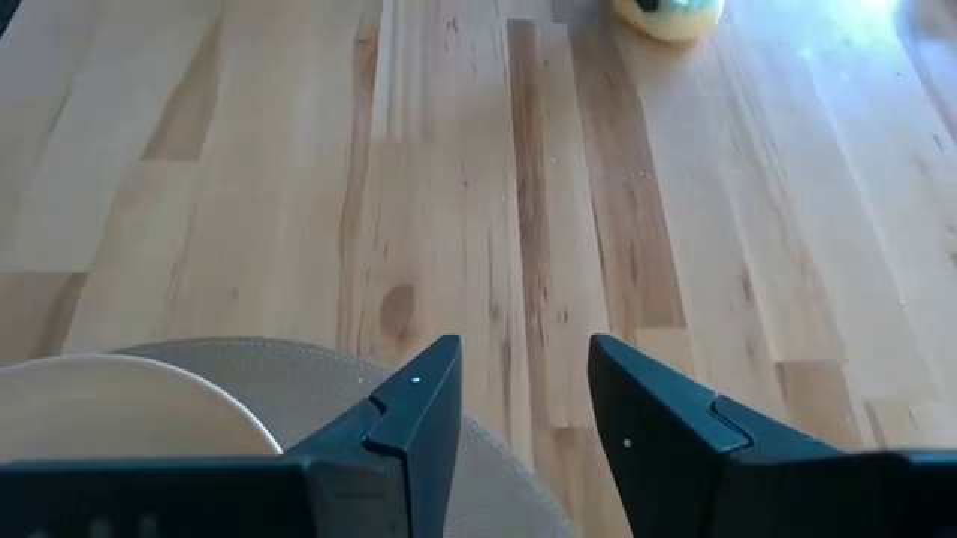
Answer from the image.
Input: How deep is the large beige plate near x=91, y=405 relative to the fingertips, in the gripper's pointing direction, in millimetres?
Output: Approximately 65 mm.
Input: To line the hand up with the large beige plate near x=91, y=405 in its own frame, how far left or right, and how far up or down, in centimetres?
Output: Left 17.1 cm and down 6.3 cm.
